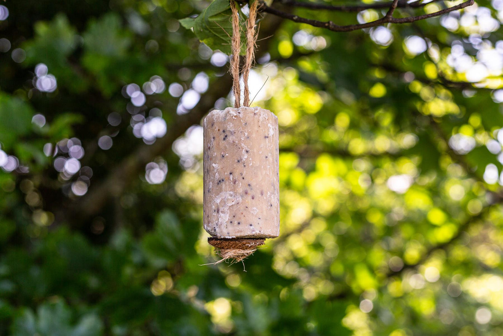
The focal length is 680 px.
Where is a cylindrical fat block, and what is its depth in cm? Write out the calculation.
Location: (241, 173)
Edge pixels: (240, 108), (242, 237)
Apparent size = sqrt((242 - 240)^2 + (237 - 108)^2) = 129 px
True size ≈ 12.0 cm
Distance = focal length * true size / apparent size = 680 * 12.0 / 129 = 63.3 cm
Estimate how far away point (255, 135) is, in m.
0.633
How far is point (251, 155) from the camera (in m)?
0.631
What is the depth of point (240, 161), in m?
0.629
